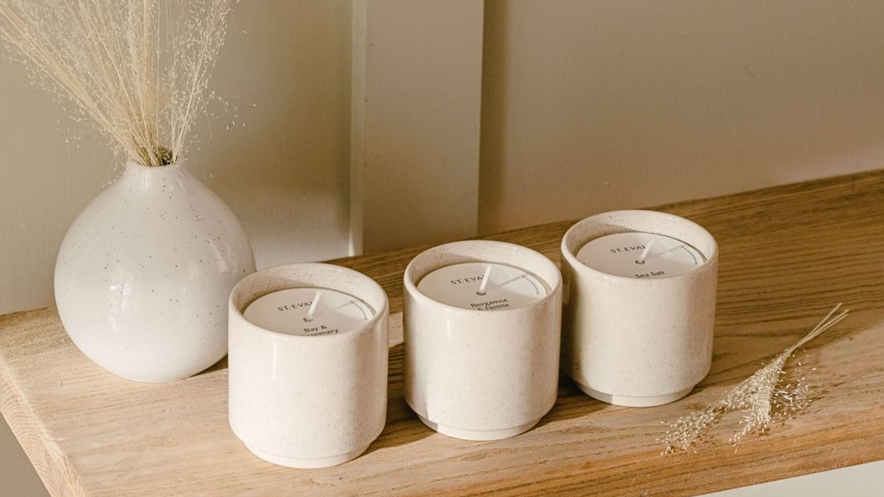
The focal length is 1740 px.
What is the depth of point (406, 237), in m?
1.166
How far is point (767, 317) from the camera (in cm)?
108.6
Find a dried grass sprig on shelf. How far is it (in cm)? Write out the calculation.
Pixel: (753, 398)
Edge pixels: (664, 453), (846, 314)
Apparent size = √((846 − 664)² + (453 − 314)²) = 229 px
Actual size ≈ 13.0 cm
Distance = focal length × actual size ÷ apparent size = 1740 × 13.0 ÷ 229 = 98.8 cm
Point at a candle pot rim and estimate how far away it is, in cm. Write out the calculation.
Pixel: (309, 279)
Edge pixels: (233, 289), (387, 297)
Apparent size = √((387 − 233)² + (297 − 289)²) = 154 px
Actual size ≈ 8.5 cm
Distance = focal length × actual size ÷ apparent size = 1740 × 8.5 ÷ 154 = 96.0 cm
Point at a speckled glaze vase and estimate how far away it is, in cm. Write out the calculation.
Pixel: (152, 275)
Edge pixels: (130, 379), (177, 163)
Apparent size = √((177 − 130)² + (379 − 163)²) = 221 px
Actual size ≈ 12.3 cm
Distance = focal length × actual size ÷ apparent size = 1740 × 12.3 ÷ 221 = 96.8 cm
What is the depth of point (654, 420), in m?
0.969
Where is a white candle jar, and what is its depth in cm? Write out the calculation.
Pixel: (307, 369)
Edge pixels: (303, 467), (313, 265)
Apparent size = √((313 − 303)² + (467 − 265)²) = 202 px
Actual size ≈ 10.6 cm
Distance = focal length × actual size ÷ apparent size = 1740 × 10.6 ÷ 202 = 91.3 cm
